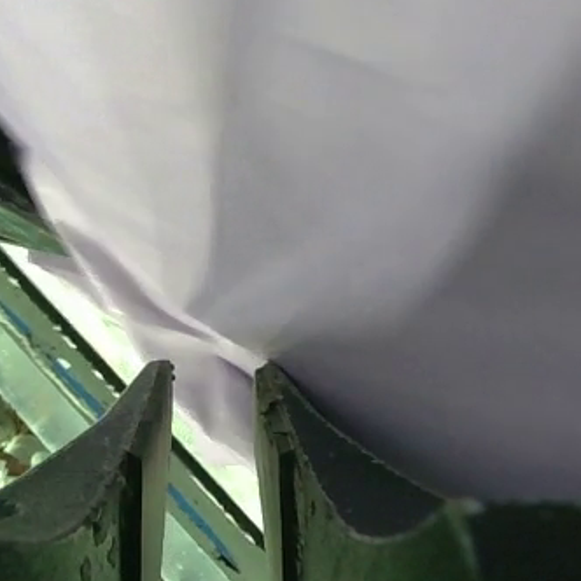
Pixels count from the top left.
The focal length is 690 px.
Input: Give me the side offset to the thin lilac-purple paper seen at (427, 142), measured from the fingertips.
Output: right 25 mm
